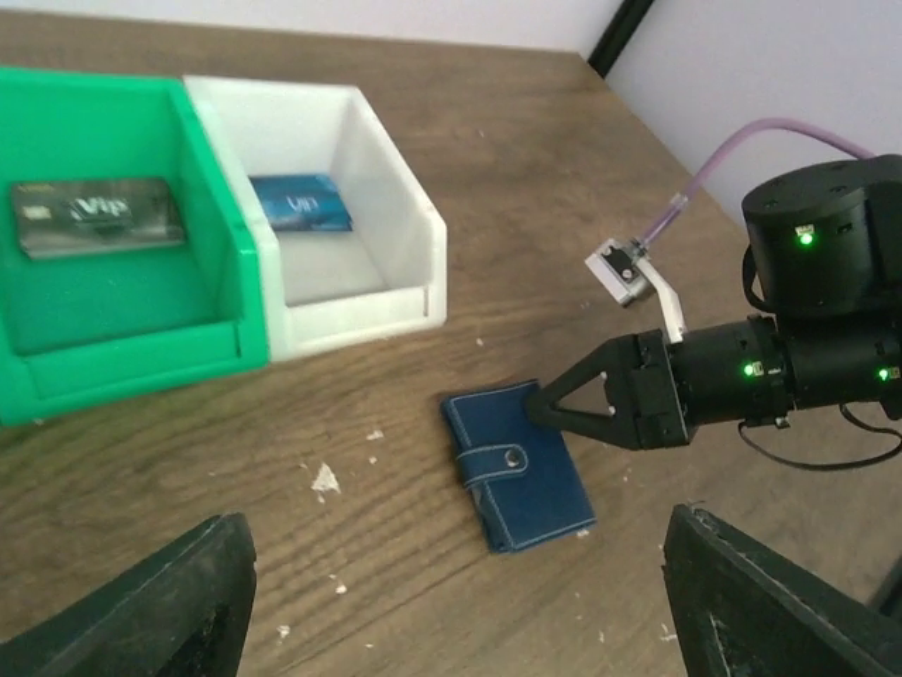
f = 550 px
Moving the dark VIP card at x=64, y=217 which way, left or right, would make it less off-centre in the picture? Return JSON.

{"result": "right"}

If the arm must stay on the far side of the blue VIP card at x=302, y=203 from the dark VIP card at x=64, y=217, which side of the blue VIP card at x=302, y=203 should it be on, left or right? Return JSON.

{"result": "right"}

